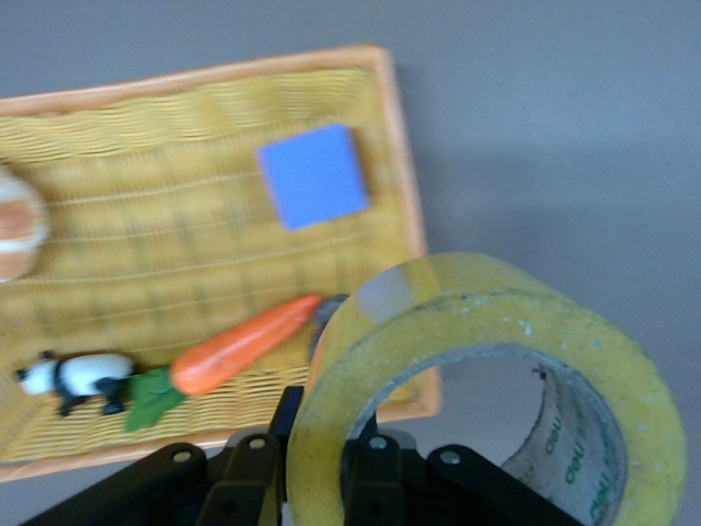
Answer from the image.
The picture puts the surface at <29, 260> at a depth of 34 cm.
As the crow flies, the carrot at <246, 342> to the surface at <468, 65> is 29 cm.
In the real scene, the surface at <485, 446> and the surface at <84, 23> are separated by 51 cm, point to point.
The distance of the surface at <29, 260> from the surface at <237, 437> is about 31 cm.
